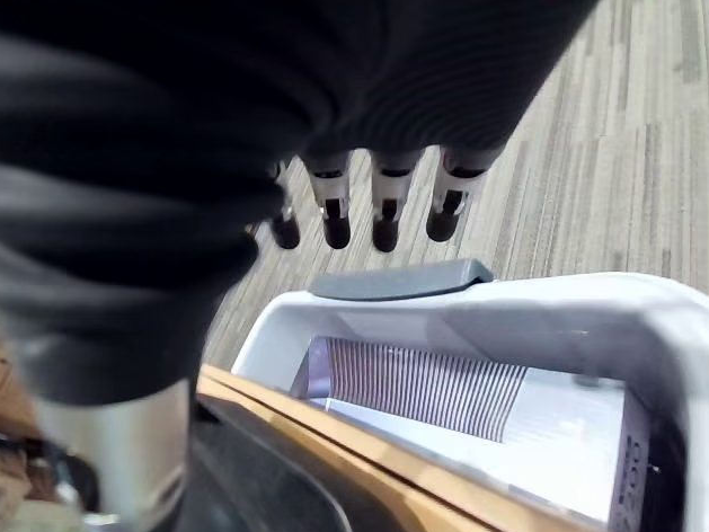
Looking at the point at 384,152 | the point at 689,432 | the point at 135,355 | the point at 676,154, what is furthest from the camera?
the point at 676,154

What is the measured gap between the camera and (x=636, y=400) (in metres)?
0.183

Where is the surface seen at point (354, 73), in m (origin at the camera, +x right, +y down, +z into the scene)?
(0.000, -0.036, 0.069)

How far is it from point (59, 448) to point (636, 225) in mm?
809

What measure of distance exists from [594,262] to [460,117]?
70.6cm

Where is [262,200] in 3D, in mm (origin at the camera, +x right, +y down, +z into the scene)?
(-18, -13, 69)

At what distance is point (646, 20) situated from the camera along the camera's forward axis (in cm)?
83.2

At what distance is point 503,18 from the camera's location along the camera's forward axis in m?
0.064

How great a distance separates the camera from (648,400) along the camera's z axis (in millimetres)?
181

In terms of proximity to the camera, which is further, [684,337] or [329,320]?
[329,320]

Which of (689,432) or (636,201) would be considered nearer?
(689,432)

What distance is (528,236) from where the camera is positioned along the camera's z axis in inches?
30.55

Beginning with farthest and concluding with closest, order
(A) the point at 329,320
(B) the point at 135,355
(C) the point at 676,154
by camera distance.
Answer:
(C) the point at 676,154 > (A) the point at 329,320 > (B) the point at 135,355

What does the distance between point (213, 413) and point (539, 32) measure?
0.700 feet

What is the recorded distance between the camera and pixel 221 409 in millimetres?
205

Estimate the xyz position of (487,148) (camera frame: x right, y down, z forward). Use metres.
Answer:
(0.037, -0.033, 0.105)

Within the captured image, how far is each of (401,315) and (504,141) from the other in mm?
185

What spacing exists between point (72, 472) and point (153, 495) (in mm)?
22

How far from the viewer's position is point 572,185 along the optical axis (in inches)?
30.21

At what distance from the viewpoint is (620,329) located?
0.175 m

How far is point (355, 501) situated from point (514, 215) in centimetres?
79.5

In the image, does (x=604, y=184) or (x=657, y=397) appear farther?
(x=604, y=184)

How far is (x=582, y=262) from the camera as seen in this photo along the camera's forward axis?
0.682m
